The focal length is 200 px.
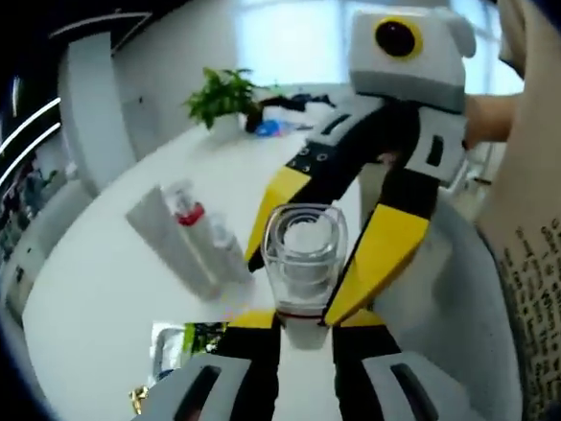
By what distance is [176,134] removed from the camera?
7.987ft

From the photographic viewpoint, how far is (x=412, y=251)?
2.24 inches

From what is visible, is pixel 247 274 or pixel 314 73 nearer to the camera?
pixel 247 274

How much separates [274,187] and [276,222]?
1.20 inches

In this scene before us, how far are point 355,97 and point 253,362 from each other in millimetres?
158

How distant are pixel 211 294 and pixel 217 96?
0.849 m

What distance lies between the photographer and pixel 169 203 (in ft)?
0.723

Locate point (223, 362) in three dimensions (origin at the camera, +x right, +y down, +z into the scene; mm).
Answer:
(-21, 53, 55)

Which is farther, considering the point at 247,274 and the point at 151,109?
the point at 151,109

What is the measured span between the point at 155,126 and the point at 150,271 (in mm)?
2897

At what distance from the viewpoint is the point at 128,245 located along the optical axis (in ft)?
1.331

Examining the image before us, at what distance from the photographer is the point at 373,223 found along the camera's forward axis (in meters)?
0.066

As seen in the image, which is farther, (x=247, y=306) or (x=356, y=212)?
(x=356, y=212)

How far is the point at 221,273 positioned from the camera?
1.009 feet

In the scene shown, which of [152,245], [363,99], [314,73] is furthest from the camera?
[314,73]

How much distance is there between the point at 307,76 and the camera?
176.4 cm

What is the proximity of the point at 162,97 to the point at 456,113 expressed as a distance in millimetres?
3032

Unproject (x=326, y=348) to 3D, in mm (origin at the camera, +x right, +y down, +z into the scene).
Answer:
(54, 171, 206)

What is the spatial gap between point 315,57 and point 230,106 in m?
1.513

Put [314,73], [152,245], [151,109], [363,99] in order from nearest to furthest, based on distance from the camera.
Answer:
1. [363,99]
2. [152,245]
3. [314,73]
4. [151,109]

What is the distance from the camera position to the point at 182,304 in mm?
277

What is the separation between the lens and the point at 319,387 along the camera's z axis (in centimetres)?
16.5

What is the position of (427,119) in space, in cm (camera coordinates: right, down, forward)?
(8.0, -5.3, 8.3)
